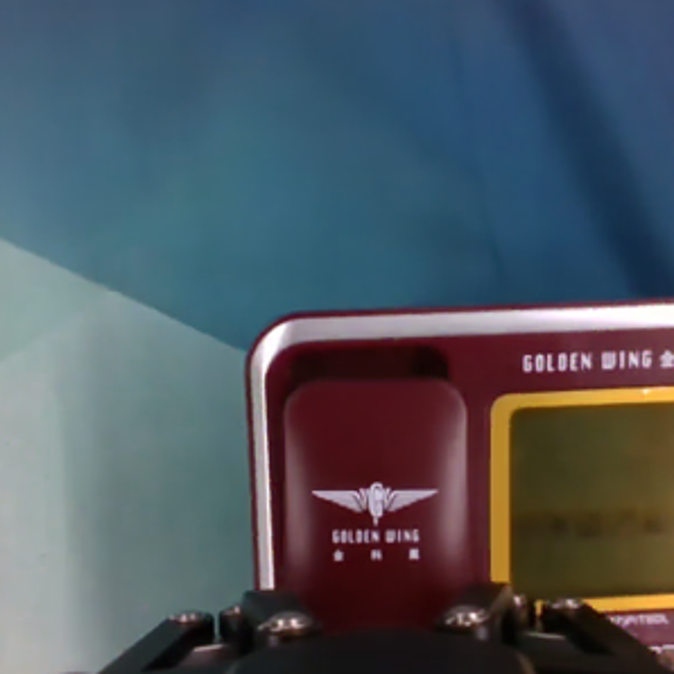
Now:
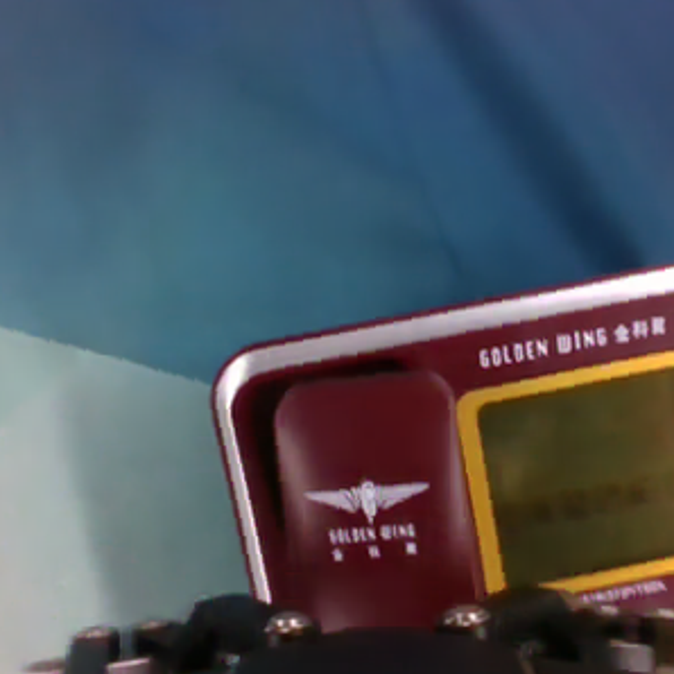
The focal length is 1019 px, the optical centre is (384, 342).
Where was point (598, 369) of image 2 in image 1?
[637, 391]
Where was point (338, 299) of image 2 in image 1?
[375, 282]
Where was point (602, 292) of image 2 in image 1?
[653, 315]
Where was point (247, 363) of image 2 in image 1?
[287, 331]
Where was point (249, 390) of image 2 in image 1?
[285, 361]
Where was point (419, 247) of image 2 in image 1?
[465, 244]
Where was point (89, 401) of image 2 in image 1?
[108, 343]
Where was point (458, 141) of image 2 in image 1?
[520, 144]
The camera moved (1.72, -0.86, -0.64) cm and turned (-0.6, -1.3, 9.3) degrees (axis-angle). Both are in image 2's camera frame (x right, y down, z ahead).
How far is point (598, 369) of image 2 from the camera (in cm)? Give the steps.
Same point in image 1: (637, 391)
Lens distortion: small
With the camera's turn undone = (637, 391) rotated by (0.6, 1.3, -9.3) degrees = (665, 337)
Shift in x = 665 − 598 = 67 px
Pixels from centre = 665 − 384 = 281 px
Depth = (focal length × move right − pixels from centre × move ahead) / shift = (1019 × 1.72 − 281 × (-0.64)) / 67 = (1752.68 − (-179.84)) / 67 = 1932.52 / 67 = 28.8 cm
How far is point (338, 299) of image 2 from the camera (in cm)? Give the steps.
Same point in image 1: (375, 282)
Lens distortion: small
With the camera's turn undone = (375, 282) rotated by (0.6, 1.3, -9.3) degrees = (388, 272)
Shift in x = 388 − 338 = 50 px
Pixels from centre = 388 − 384 = 4 px
Depth = (focal length × move right − pixels from centre × move ahead) / shift = (1019 × 1.72 − 4 × (-0.64)) / 50 = (1752.68 − (-2.56)) / 50 = 1755.24 / 50 = 35.1 cm
